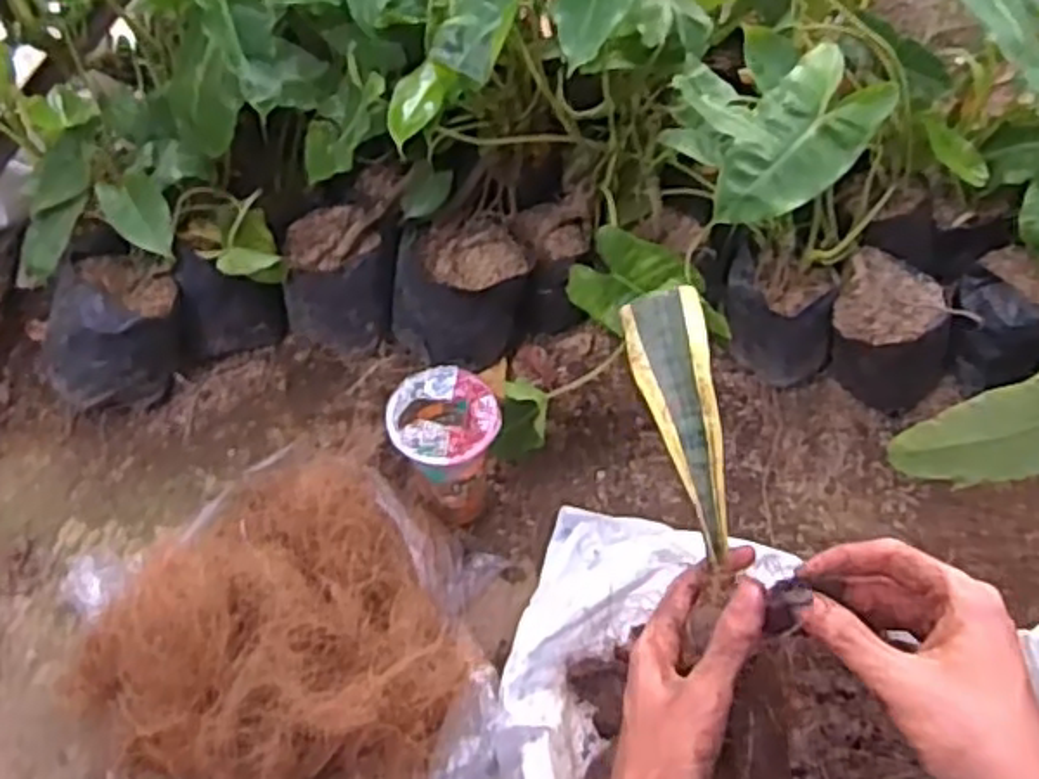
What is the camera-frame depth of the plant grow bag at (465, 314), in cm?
98.0
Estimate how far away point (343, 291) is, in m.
0.946
